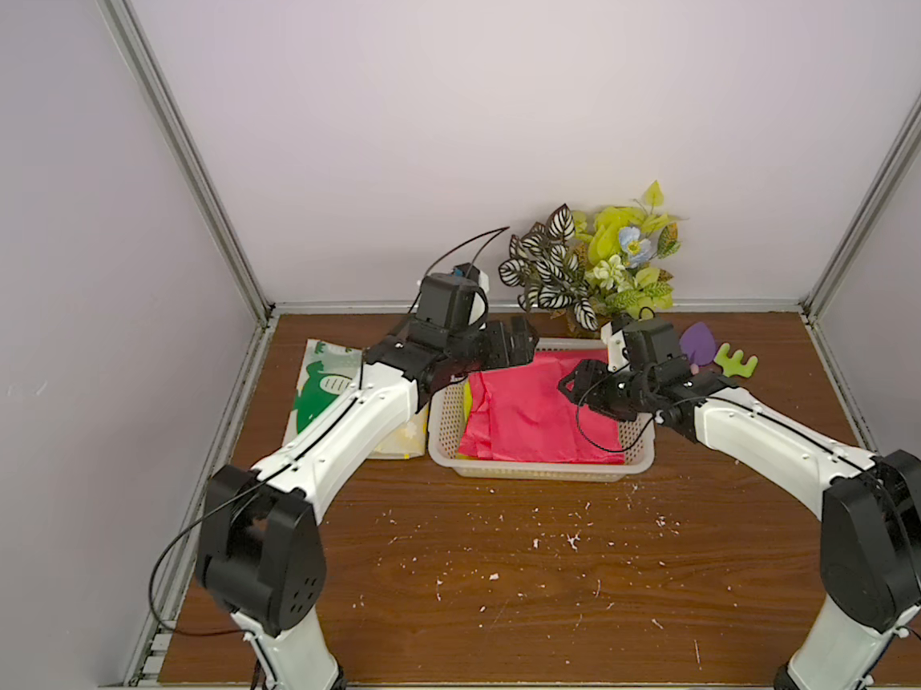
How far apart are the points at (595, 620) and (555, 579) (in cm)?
8.0
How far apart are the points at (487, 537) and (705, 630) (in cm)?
34.3
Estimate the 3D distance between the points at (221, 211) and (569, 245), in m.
0.642
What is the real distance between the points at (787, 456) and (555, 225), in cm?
57.4
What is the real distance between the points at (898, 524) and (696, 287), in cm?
75.8
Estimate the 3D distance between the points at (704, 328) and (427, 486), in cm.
63.6
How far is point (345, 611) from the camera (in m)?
0.857
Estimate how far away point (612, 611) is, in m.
0.844
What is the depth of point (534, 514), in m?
0.943
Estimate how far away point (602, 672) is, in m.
0.793
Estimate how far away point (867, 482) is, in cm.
50.7
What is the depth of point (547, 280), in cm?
93.7
